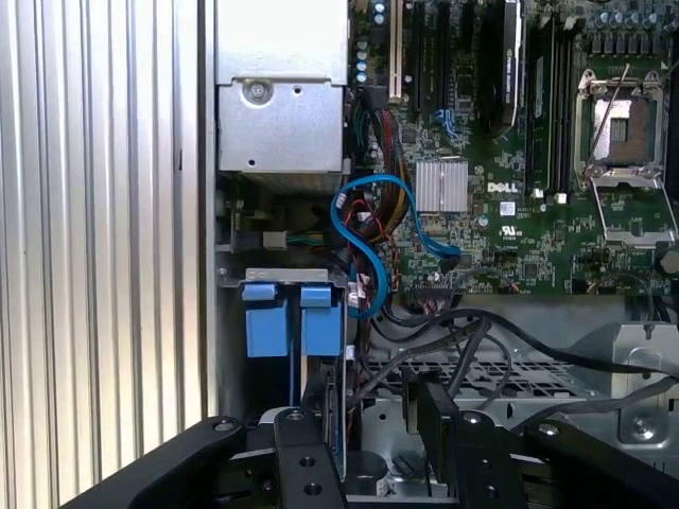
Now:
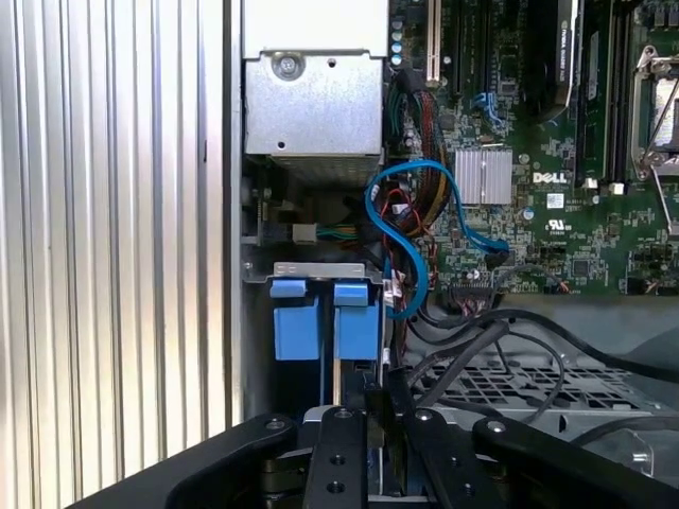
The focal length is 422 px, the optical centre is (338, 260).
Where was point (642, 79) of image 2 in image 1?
[583, 99]
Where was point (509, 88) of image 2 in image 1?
[466, 105]
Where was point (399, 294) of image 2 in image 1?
[363, 295]
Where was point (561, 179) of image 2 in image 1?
[513, 189]
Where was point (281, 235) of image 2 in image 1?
[253, 243]
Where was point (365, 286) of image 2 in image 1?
[328, 289]
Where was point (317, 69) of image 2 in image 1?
[284, 95]
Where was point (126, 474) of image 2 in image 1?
[102, 471]
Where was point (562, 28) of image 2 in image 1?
[507, 55]
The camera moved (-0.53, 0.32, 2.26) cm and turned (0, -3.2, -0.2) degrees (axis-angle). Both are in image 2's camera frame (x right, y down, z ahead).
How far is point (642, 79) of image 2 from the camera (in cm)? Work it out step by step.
Same point in image 1: (583, 99)
Lens distortion: small
Without the rotation = (583, 99) rotated by (0, 3.2, 0.2) degrees = (616, 94)
Parallax in x = 616 - 642 = -26 px
Pixels from centre = 616 - 338 = 278 px
Depth = (focal length · move right - pixels from centre · move ahead) / parallax = (422 · (-0.53) - 278 · 2.26) / (-26) = (-223.66 - 628.28) / (-26) = -851.94 / (-26) = 32.8 cm
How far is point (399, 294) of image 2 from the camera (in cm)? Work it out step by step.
Same point in image 1: (363, 295)
Lens distortion: small
Without the rotation = (363, 295) rotated by (0, 3.2, 0.2) degrees = (387, 295)
Parallax in x = 387 - 399 = -12 px
Pixels from centre = 387 - 338 = 49 px
Depth = (focal length · move right - pixels from centre · move ahead) / parallax = (422 · (-0.53) - 49 · 2.26) / (-12) = (-223.66 - 110.74) / (-12) = -334.4 / (-12) = 27.9 cm
